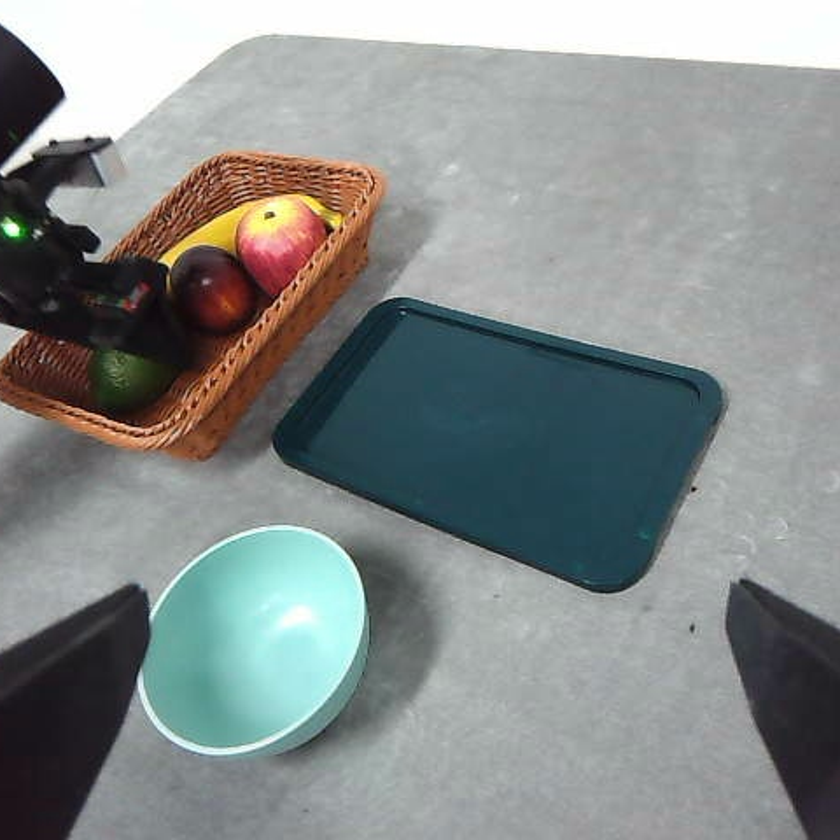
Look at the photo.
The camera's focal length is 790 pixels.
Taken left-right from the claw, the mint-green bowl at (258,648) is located 10.1cm to the left.
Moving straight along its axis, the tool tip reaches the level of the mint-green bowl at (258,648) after 26.3cm.
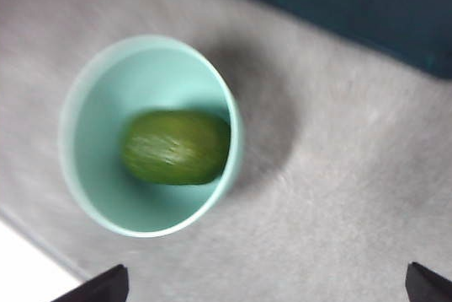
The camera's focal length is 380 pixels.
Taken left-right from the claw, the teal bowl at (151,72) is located 7.8cm to the left.
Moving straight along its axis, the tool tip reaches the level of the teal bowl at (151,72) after 16.1cm.
